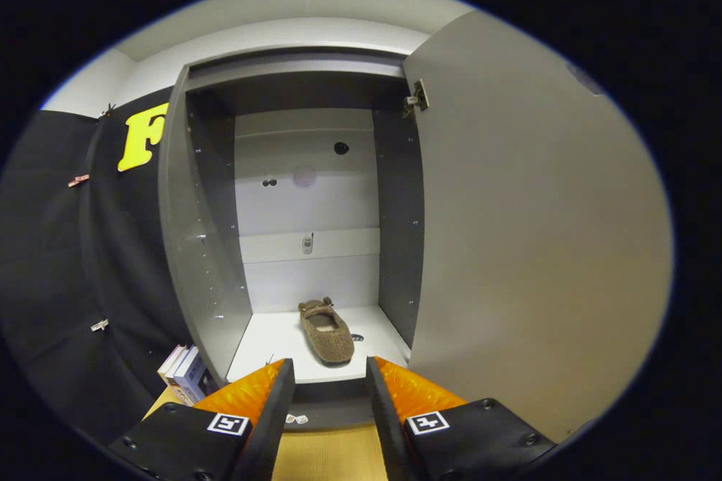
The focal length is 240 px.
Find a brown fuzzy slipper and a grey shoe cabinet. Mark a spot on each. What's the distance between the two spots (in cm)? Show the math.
Brown fuzzy slipper: at (326, 332), depth ~ 38.2 cm
Grey shoe cabinet: at (205, 230), depth ~ 34.7 cm
Difference across the image ~ 28.0 cm
Depth difference = 38.2 - 34.7 = 3.5 cm
Straight-line distance = sqrt(difference across the image**2 + depth difference**2) = sqrt(28.0**2 + 3.5**2) = 28.2 cm
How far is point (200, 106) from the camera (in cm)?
26.0
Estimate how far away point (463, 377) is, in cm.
22.0
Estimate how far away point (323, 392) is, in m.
0.51
